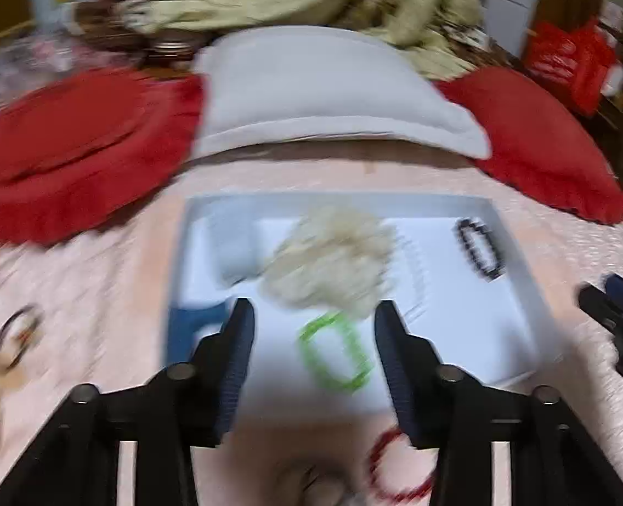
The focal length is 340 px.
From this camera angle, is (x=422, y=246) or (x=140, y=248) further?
(x=422, y=246)

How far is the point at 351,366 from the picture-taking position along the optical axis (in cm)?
25.6

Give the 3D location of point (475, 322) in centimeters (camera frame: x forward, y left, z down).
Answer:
(29.1, -15.5, 6.8)

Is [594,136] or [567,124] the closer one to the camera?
[567,124]

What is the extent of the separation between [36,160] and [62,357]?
20.4 cm

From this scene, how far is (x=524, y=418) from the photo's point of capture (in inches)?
2.52

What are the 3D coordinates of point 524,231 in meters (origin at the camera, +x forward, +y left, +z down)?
(0.366, -0.268, -0.023)

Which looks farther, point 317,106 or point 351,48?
point 351,48

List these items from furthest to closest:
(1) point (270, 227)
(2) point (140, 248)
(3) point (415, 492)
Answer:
(1) point (270, 227) > (2) point (140, 248) > (3) point (415, 492)

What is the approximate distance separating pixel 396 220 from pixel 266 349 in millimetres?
198

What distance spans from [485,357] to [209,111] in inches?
15.28

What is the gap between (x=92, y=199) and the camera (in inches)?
11.14

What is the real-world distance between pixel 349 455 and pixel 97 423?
20.3 cm

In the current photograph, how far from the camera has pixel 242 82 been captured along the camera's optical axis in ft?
1.20

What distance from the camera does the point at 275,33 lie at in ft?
1.40

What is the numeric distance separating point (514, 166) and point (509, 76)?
0.22m

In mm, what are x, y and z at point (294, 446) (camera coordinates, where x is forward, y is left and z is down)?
(217, 12, 141)

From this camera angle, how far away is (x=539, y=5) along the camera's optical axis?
790 mm

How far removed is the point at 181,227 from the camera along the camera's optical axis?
29.2 cm

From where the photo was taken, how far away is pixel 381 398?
24.2cm

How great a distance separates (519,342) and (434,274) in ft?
0.38

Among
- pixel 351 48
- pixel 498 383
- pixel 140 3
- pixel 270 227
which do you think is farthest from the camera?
pixel 140 3

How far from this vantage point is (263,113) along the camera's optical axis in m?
0.36
